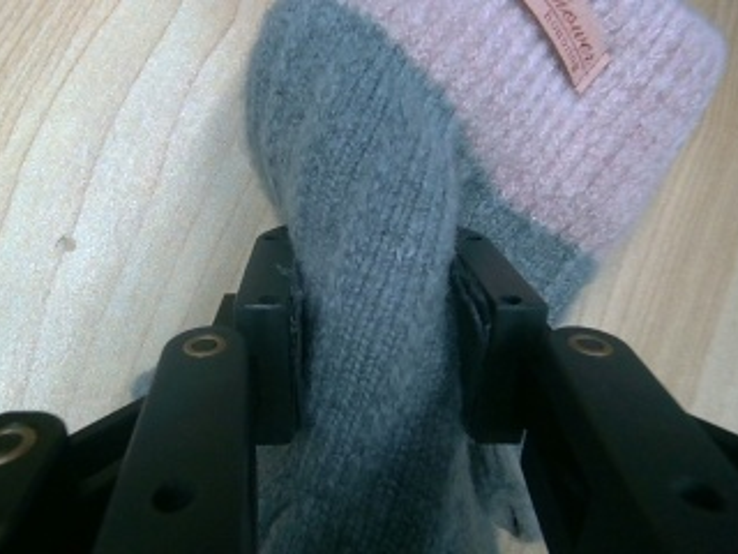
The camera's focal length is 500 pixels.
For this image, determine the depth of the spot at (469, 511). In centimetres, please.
9.2 centimetres
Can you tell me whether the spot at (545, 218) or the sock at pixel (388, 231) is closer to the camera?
The sock at pixel (388, 231)
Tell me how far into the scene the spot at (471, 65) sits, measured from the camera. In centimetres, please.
9.9 centimetres
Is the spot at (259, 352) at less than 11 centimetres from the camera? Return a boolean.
True
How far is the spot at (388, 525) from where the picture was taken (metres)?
0.081 metres
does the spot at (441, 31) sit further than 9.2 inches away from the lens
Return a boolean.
False
